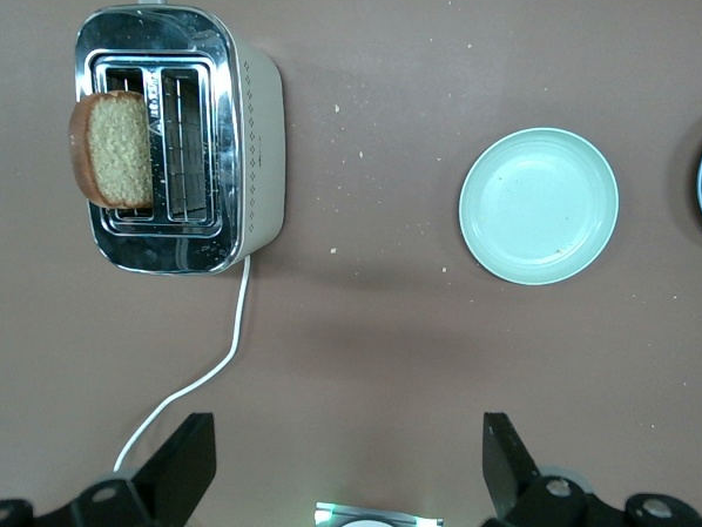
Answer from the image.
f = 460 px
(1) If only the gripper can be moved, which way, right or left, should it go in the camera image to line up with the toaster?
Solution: Left.
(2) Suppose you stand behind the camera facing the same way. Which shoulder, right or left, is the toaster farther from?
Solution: Right.
